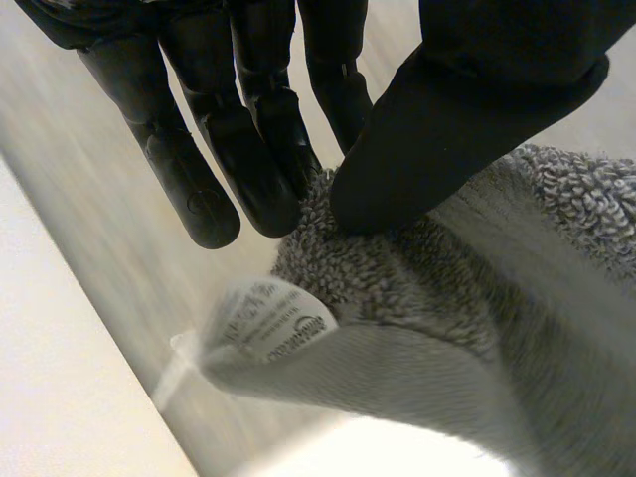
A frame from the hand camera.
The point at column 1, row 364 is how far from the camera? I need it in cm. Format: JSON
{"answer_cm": 41.2}
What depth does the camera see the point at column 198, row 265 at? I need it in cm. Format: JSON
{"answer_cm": 61.3}
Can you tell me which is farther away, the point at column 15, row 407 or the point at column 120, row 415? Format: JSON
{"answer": "point at column 120, row 415"}
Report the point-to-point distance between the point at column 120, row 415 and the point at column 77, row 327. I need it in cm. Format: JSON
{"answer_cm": 13.7}
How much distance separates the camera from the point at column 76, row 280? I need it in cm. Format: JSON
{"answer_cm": 58.9}
